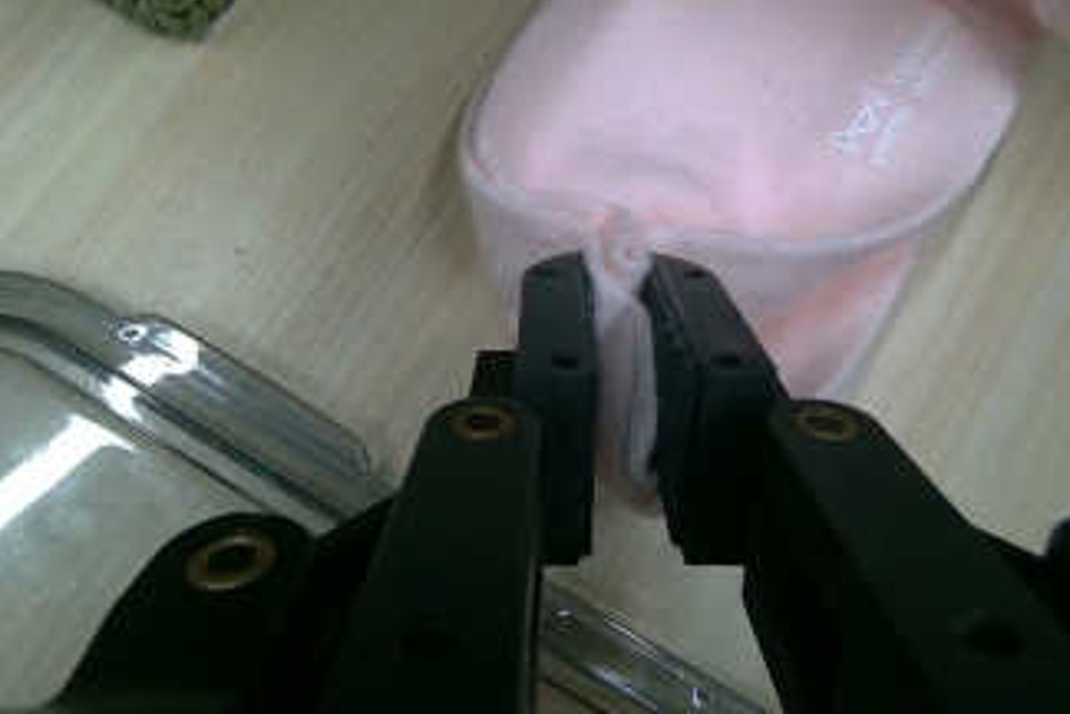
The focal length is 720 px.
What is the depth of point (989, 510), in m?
0.123
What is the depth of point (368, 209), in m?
0.121
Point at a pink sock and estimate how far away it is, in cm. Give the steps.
Position in the image: (748, 100)
Edges: (512, 49), (897, 293)
Apparent span = √((897 - 512)² + (293 - 49)²) = 456 px
Real span ≈ 7.3 cm
Distance = focal length × real span / apparent span = 720 × 7.3 / 456 = 11.5 cm
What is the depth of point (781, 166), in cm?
11.3
